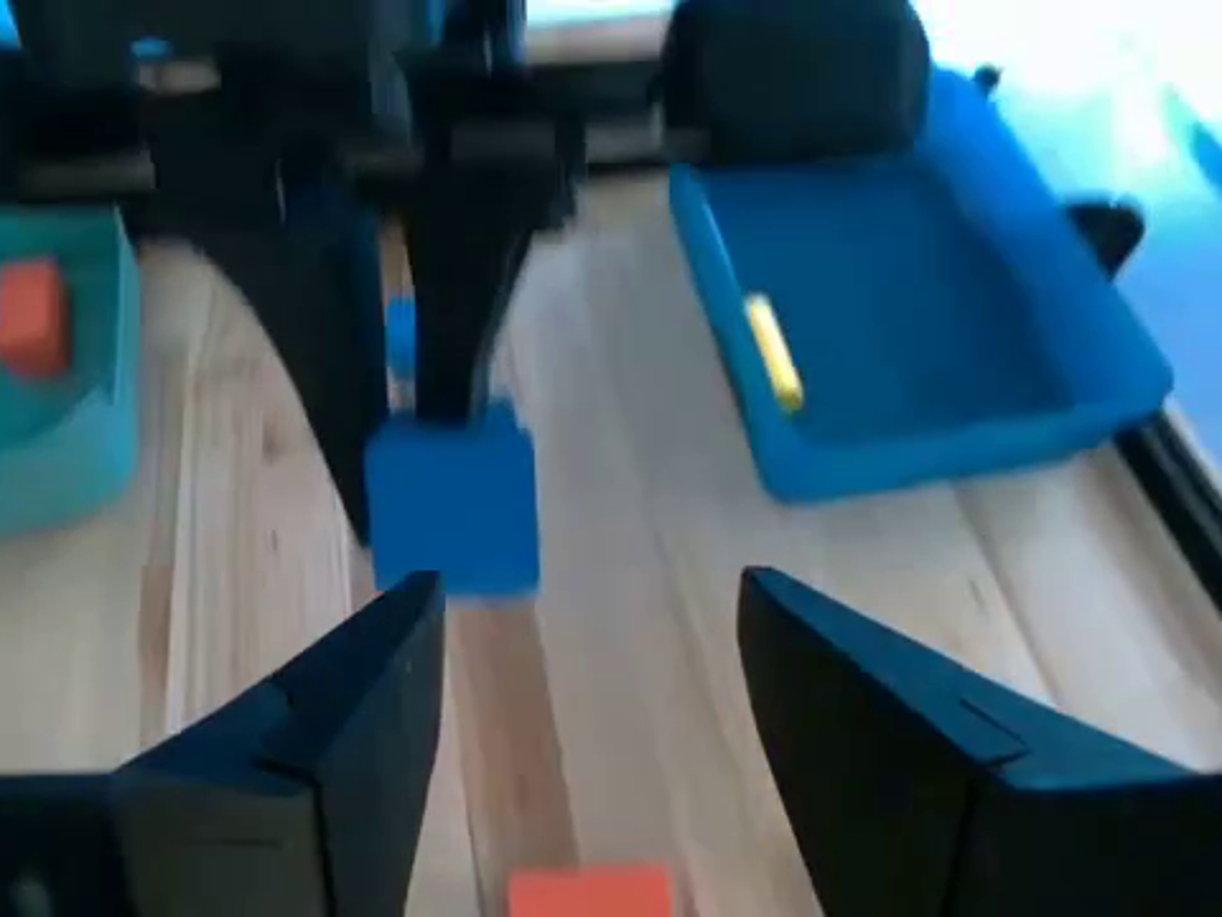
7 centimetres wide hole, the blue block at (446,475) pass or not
yes
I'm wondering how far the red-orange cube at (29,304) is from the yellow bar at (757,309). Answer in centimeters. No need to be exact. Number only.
41
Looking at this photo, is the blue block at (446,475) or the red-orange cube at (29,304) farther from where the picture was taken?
red-orange cube
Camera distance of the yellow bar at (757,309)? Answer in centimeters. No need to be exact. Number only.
46
